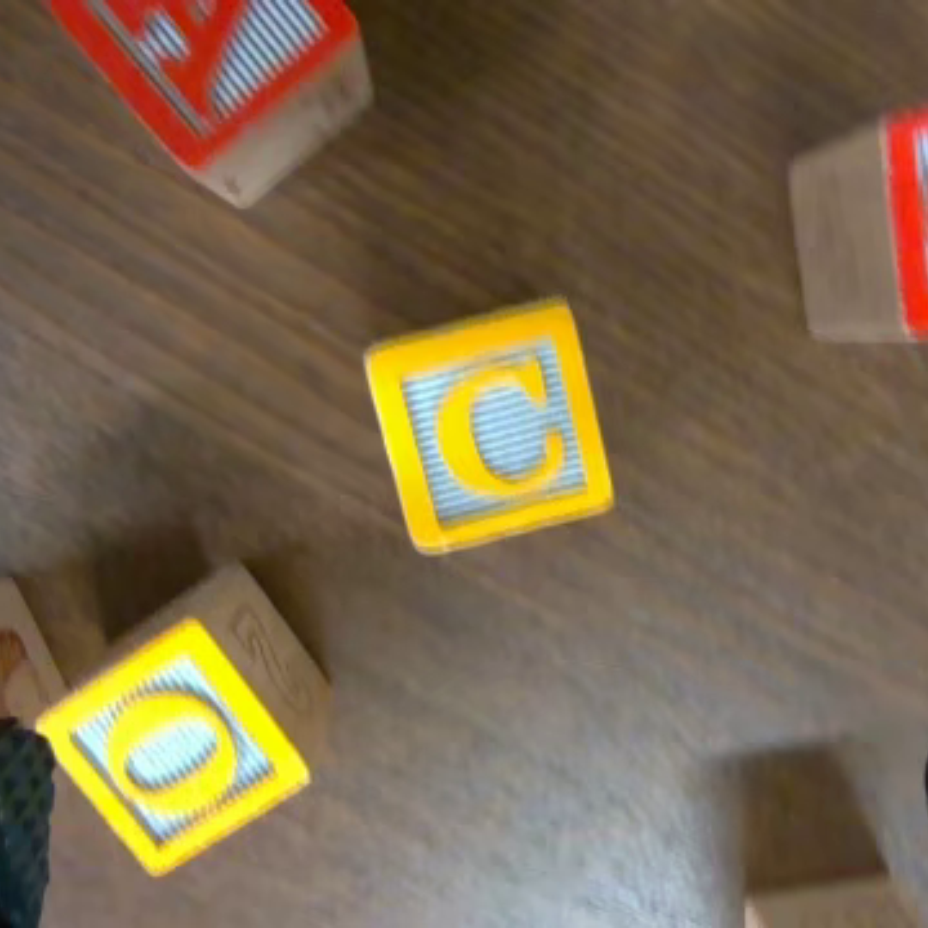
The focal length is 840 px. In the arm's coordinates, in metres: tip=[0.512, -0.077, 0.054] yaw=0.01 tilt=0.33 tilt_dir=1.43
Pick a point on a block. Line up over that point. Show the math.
Block: pixel (220, 63)
Spot straight below the gripper: (444, 607)
Offset right in the image ≈ -0.031 m
Offset up in the image ≈ 0.083 m
Image right, in the arm's axes = (cos(yaw), sin(yaw)) = (cos(0.01), sin(0.01)) = (1.000, 0.010)
Image up, in the arm's axes = (-sin(yaw), cos(yaw)) = (-0.010, 1.000)
Move = offset right × image right + offset up × image up = -0.031 × (1.000, 0.010) + 0.083 × (-0.010, 1.000) = (-0.032, 0.083) m
Target = tip + move = (0.512, -0.077) + (-0.032, 0.083) = (0.480, 0.006) m
Distance to move = √((-0.032)² + 0.083²) = 0.089 m
Lined up already (within 0.02 m)? 0.089 ≥ 0.02, so no
